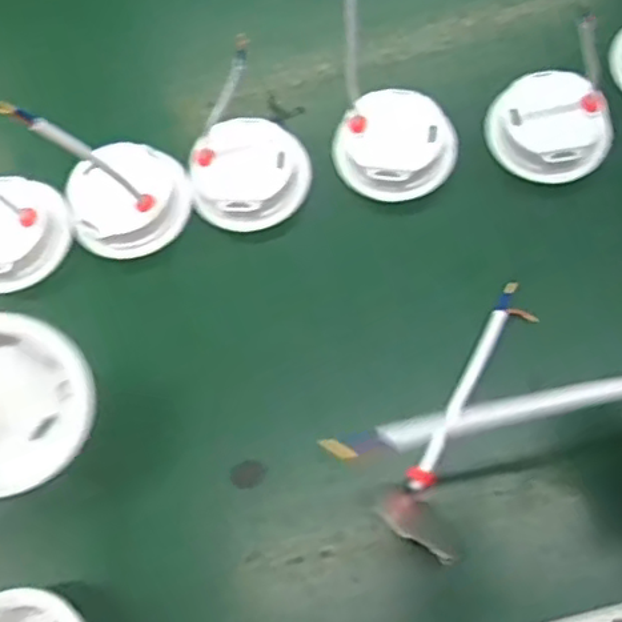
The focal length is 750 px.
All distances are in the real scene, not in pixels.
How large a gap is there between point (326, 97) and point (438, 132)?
3.11 inches

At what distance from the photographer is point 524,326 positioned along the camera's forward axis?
1.377 ft

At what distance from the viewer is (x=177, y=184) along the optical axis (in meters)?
0.46

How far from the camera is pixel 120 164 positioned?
1.473 ft

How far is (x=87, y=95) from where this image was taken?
0.62 meters

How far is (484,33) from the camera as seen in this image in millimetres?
482

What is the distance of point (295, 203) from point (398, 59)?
0.13 meters

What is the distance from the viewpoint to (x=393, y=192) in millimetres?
451

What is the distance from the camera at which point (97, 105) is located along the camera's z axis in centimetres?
61.5

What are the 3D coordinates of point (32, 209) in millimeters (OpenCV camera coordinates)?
(-160, -60, 451)

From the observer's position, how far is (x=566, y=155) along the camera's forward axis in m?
0.44

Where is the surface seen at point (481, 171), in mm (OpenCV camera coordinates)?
(106, -87, 453)

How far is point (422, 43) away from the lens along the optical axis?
1.616ft

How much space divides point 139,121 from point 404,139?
0.26 metres

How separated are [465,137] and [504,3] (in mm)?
102

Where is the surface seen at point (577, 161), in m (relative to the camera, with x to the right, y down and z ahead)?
(0.162, -0.091, 0.440)
